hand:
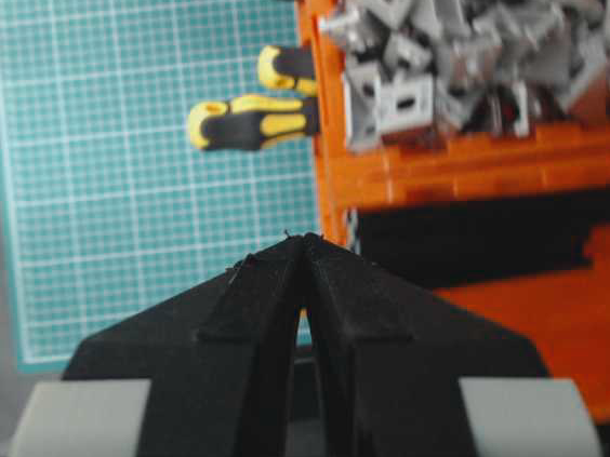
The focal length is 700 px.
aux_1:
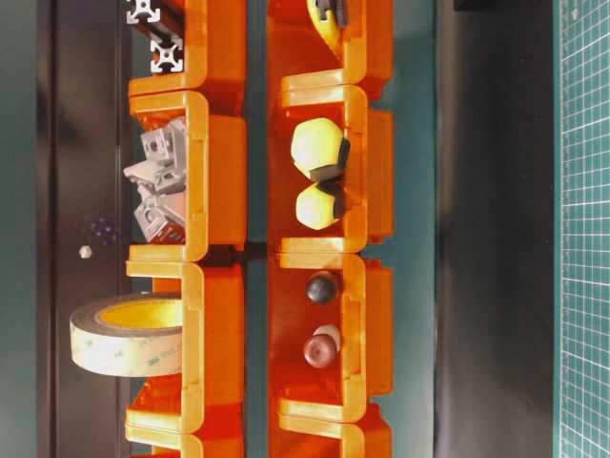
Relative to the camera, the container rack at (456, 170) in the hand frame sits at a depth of 11.4 in.
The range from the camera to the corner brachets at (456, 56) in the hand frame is 11.1 in.
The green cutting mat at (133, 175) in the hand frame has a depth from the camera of 22.3 in.
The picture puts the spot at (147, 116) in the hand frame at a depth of 22.2 in.
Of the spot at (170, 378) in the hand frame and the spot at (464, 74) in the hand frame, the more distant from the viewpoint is the spot at (464, 74) in the hand frame.
